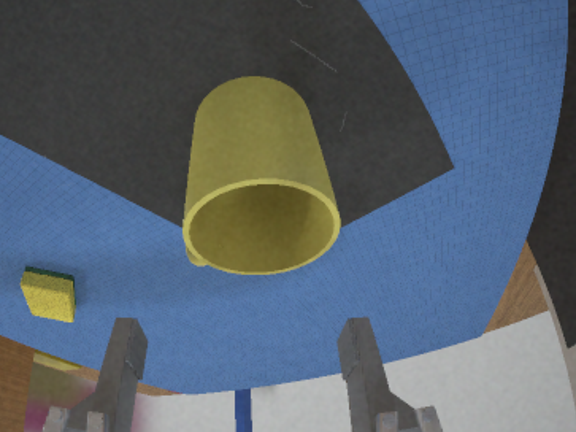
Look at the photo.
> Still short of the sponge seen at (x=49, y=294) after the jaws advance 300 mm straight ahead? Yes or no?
no
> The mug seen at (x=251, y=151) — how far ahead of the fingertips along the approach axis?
That'd be 65 mm.
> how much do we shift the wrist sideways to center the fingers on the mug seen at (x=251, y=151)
About 4 mm right, I think.
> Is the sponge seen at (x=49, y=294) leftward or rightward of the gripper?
Left, that's it.
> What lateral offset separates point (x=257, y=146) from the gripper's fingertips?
About 7 mm right, I think.
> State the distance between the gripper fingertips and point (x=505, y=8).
241 mm.
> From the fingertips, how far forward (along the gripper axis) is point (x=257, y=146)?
68 mm along the approach axis.
